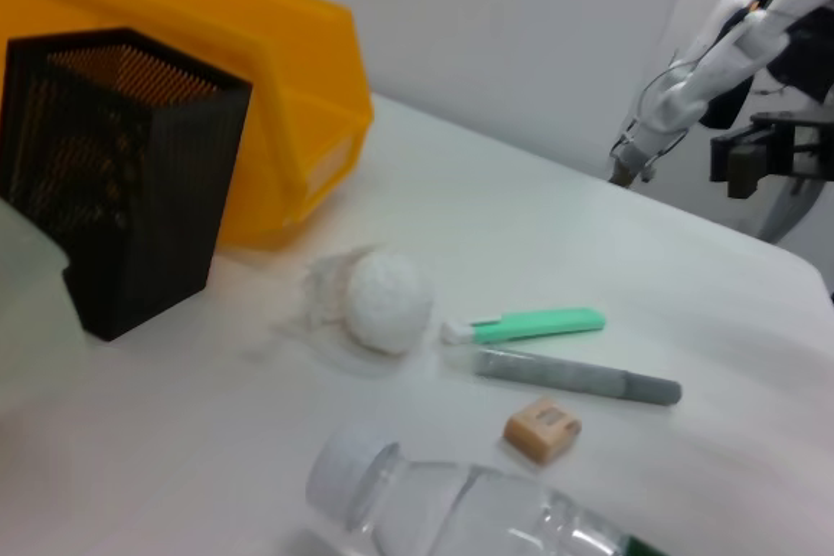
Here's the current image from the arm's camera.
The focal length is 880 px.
How far into the scene is the bottle, counting from the camera? A rough figure will do. Roughly 27 cm from the viewpoint.
How far is the eraser at <543, 429> from the bottle at <437, 517>? A rough figure will do. Just about 14 cm.
